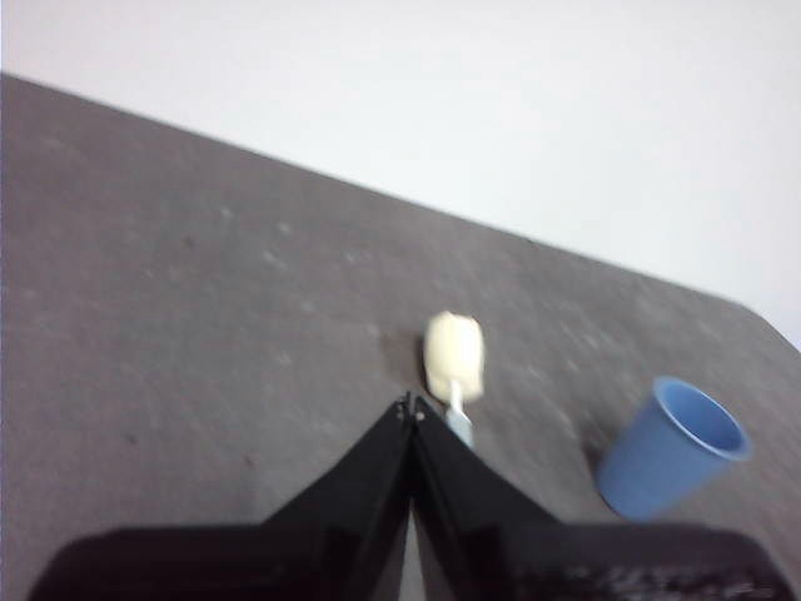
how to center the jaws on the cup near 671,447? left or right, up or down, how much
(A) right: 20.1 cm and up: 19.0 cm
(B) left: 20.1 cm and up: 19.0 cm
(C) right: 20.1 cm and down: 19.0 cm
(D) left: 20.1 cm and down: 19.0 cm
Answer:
C
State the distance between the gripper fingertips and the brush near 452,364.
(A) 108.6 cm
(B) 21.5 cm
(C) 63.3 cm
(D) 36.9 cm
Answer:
D
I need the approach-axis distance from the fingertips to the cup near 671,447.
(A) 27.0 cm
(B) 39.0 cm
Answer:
A
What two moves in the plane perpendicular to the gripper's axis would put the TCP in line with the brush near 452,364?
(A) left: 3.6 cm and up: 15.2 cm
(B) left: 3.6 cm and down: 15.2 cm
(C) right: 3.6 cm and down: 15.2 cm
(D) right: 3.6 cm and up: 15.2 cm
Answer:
C
